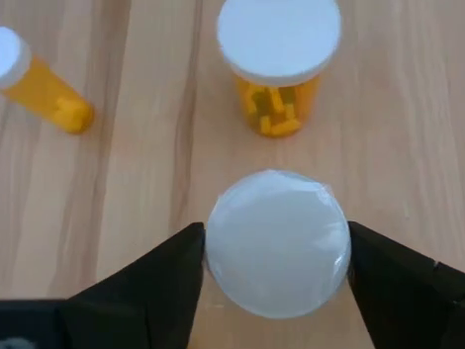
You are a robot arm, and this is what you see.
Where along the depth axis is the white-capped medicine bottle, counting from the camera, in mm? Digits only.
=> 95
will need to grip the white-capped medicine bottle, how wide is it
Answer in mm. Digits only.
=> 43
